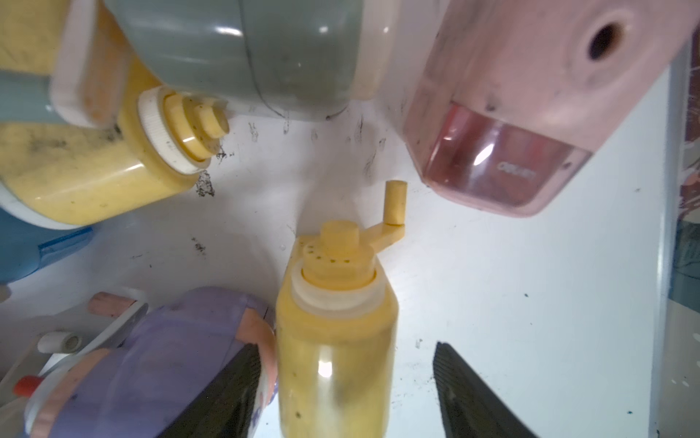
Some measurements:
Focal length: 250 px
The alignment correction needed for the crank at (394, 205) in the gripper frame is 0.022 m right and 0.038 m up.
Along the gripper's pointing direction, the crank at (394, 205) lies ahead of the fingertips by 0.049 m.
